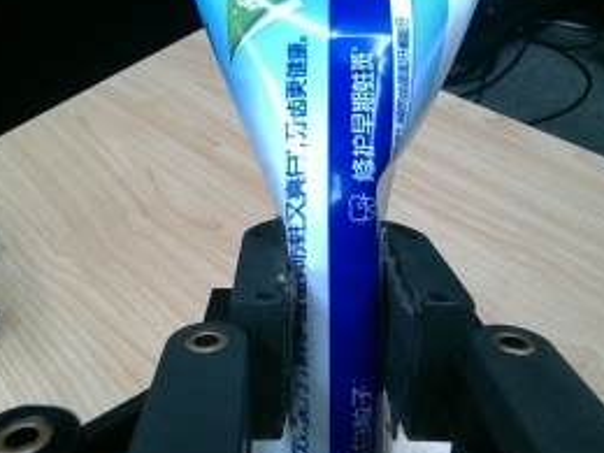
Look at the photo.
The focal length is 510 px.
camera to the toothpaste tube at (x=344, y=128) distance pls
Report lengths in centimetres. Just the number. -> 8.8
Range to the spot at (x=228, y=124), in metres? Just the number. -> 0.444
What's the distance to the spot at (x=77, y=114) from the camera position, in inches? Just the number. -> 18.8
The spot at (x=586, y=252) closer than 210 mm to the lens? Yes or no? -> No.
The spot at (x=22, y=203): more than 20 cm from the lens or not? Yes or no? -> Yes.
